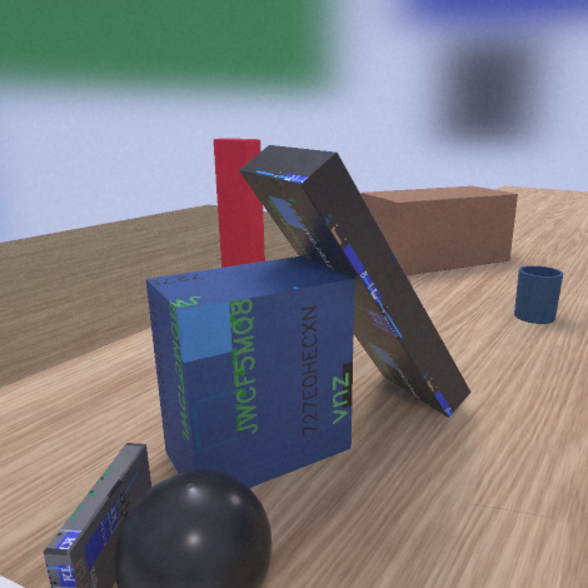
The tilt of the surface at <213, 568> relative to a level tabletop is 63°.
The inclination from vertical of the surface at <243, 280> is 90°.
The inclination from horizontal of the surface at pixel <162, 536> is 37°.
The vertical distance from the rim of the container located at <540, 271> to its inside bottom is 4.4 centimetres.
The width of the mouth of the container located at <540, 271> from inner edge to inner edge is 3.5 centimetres.
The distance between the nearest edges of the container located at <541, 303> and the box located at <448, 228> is 15.0 centimetres.
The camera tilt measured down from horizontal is 19°.
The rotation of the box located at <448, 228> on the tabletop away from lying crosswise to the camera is 22°.
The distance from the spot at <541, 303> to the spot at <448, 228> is 19.2 centimetres.
